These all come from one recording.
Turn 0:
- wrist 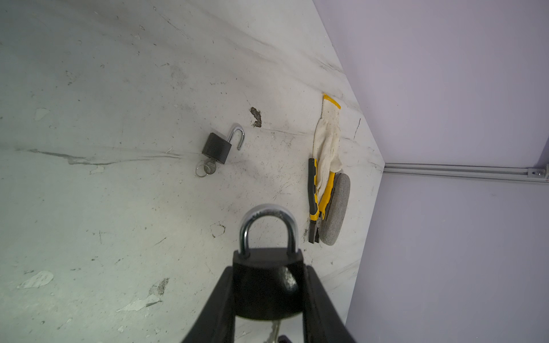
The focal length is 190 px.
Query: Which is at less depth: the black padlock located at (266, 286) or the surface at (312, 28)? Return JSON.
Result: {"result": "black padlock located at (266, 286)"}
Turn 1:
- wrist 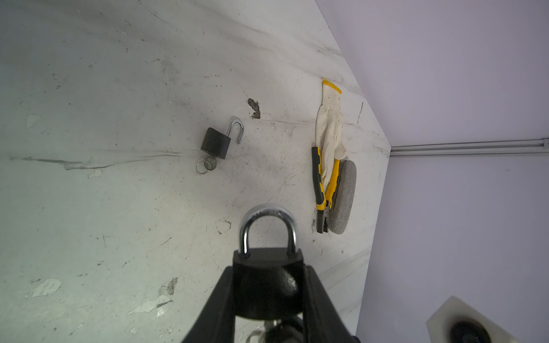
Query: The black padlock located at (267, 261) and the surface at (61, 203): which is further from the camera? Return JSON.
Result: {"result": "surface at (61, 203)"}
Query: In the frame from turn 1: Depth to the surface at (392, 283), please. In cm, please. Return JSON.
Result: {"result_cm": 61}
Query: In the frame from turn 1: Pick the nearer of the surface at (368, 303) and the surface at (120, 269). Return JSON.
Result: {"result": "surface at (120, 269)"}
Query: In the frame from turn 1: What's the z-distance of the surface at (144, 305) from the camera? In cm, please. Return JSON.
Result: {"result_cm": 21}
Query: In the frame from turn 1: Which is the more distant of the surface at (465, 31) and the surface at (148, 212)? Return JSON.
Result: {"result": "surface at (465, 31)"}
